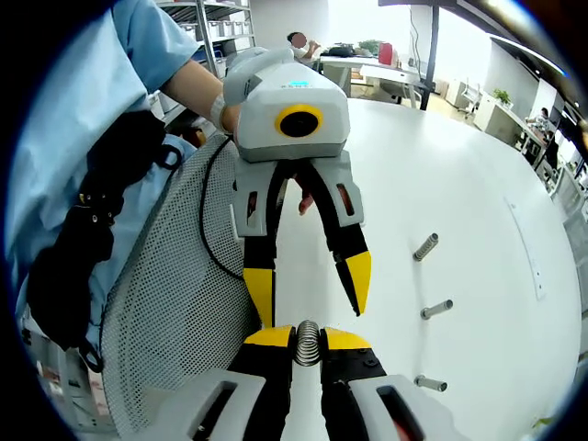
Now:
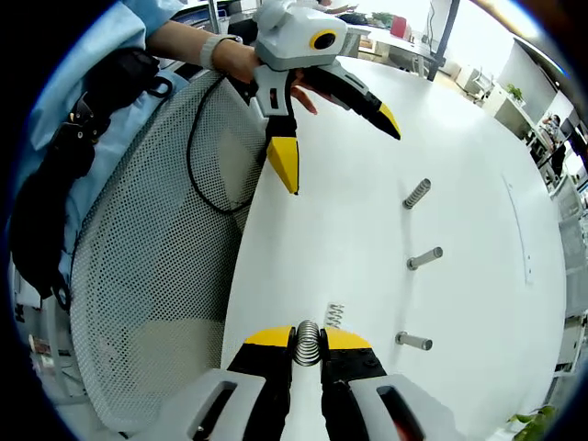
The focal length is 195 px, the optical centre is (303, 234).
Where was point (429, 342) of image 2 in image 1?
[444, 384]
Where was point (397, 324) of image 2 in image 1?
[415, 370]
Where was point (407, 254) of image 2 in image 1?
[420, 305]
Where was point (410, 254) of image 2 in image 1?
[423, 305]
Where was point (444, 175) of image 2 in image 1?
[449, 218]
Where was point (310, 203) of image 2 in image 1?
[327, 269]
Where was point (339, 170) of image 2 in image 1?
hidden
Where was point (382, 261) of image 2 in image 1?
[398, 316]
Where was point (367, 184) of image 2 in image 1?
[378, 243]
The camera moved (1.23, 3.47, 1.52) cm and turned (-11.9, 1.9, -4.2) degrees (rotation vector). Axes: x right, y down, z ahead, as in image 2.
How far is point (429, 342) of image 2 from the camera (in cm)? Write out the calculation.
In image 1: (444, 384)
Lens distortion: too large to triangulate
Depth ≈ 13.6 cm
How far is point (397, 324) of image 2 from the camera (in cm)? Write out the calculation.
In image 1: (415, 370)
Lens distortion: too large to triangulate
Depth ≈ 19.5 cm
